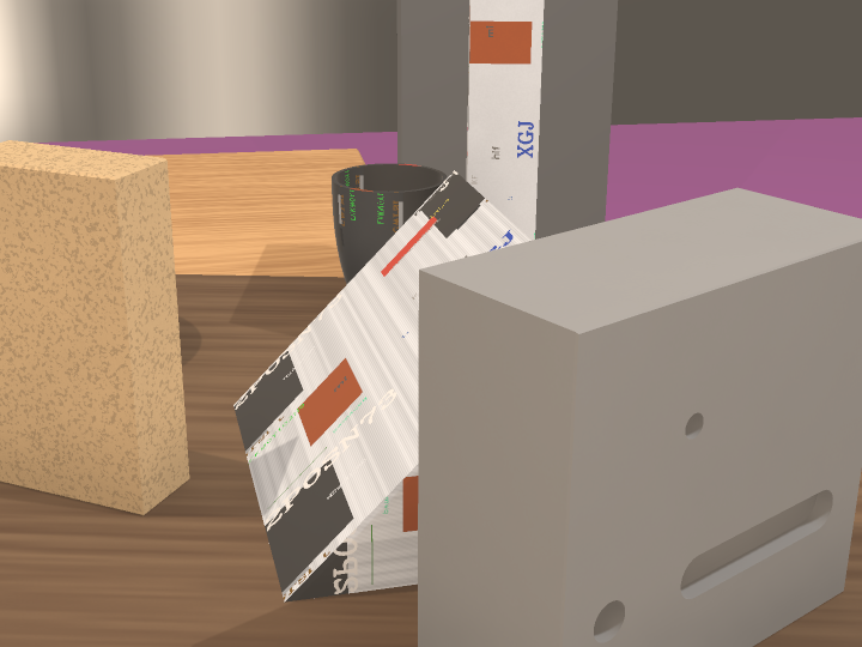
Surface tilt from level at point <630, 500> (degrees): 90
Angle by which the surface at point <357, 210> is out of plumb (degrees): 1
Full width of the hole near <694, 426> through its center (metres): 0.007
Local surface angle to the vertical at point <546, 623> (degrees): 0
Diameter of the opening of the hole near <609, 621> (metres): 0.011
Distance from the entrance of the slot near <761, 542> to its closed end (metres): 0.005
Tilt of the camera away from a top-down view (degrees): 69
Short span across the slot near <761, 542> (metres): 0.013
